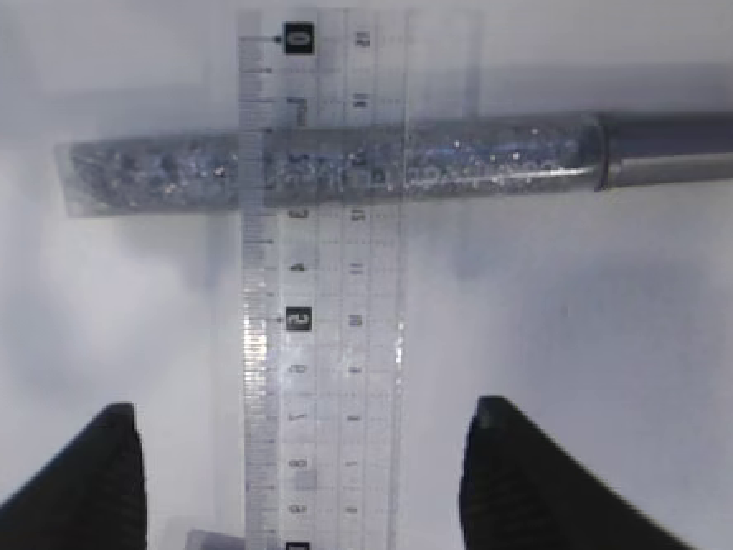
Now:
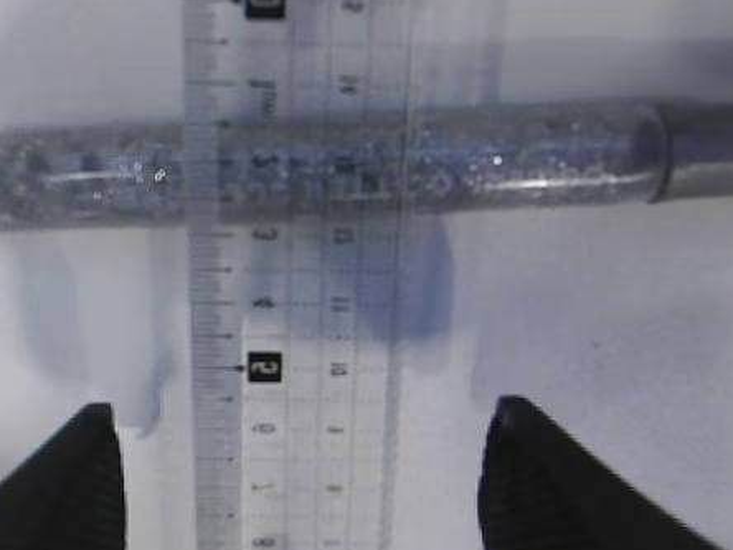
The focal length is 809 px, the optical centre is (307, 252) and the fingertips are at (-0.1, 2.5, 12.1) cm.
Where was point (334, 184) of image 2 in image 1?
[350, 175]
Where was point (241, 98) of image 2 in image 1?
[281, 111]
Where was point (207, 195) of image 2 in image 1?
[255, 185]
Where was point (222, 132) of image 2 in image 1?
[266, 137]
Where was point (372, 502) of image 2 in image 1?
[384, 430]
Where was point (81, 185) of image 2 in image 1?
[161, 178]
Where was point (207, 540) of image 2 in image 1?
[253, 462]
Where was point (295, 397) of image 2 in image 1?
[322, 342]
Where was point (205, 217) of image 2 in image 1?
[253, 201]
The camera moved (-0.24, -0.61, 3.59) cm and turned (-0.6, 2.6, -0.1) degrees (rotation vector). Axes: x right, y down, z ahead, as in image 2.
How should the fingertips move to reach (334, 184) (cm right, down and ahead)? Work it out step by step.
In image 1: (350, 175)
Lens distortion: small
Corrected for the turn = (350, 175) rotated by (0.6, -2.6, 0.1) degrees = (313, 167)
Shift in x = 313 - 334 = -21 px
Pixels from centre = 313 - 307 = 6 px
Depth = (focal length × move right - pixels from centre × move ahead) / shift = (809 × (-0.24) - 6 × 3.59) / (-21) = (-194.16 - 21.54) / (-21) = -215.7 / (-21) = 10.3 cm
Right of the camera = (x - centre x) × depth / focal length = (334 - 307) × 10.3 / 809 = 0.3 cm
Down from the camera = (y - centre y) × depth / focal length = (184 - 252) × 10.3 / 809 = -0.9 cm
Offset = (right, down, depth) - fingertips = (0.3, -0.9, 10.3) - (-0.1, 2.5, 12.1) = (0.4, -3.4, -1.8) cm
Between the fingers? no
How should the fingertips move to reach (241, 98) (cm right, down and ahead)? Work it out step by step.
In image 1: (281, 111)
Lens distortion: small
Corrected for the turn = (281, 111) rotated by (0.6, -2.6, 0.1) degrees = (244, 102)
Shift in y = 102 - 98 = 4 px, too small to triangulate
Estimated depth ≈ 10.6 cm
Right of the camera = (x - centre x) × depth / focal length = (241 - 307) × 10.6 / 809 = -0.9 cm
Down from the camera = (y - centre y) × depth / focal length = (98 - 252) × 10.6 / 809 = -2.0 cm
Offset = (right, down, depth) - fingertips = (-0.9, -2.0, 10.6) - (-0.1, 2.5, 12.1) = (-0.8, -4.5, -1.5) cm
Between the fingers? no
